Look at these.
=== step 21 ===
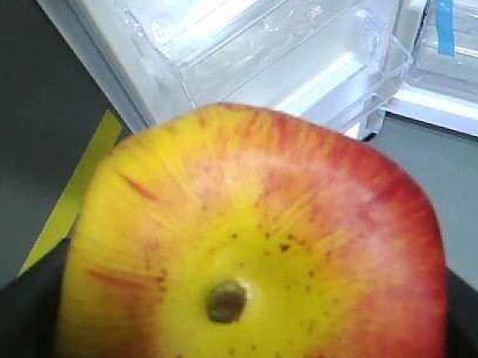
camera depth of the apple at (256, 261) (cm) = 9
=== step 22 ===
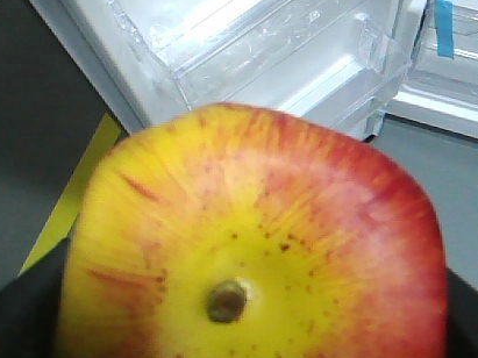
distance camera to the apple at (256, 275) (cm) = 9
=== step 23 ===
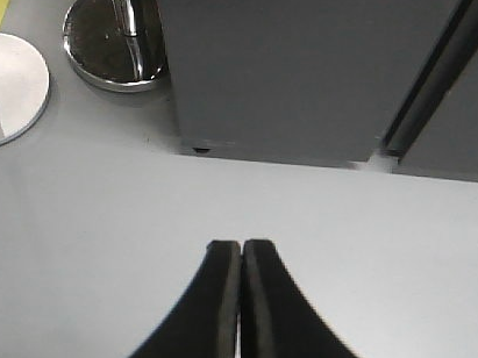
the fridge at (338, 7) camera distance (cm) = 72
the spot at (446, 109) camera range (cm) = 94
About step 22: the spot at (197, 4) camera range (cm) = 48
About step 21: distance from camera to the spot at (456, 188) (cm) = 113
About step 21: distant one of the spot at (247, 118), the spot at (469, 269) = spot at (469, 269)
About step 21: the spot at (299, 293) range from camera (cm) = 8
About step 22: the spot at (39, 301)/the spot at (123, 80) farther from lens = spot at (123, 80)
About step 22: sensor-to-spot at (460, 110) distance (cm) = 108
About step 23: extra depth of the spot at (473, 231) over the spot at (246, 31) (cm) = 35
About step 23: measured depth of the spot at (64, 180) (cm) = 117
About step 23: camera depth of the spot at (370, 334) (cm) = 106
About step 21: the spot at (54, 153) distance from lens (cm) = 128
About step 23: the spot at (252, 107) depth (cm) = 98
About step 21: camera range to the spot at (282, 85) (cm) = 71
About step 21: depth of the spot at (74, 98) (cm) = 133
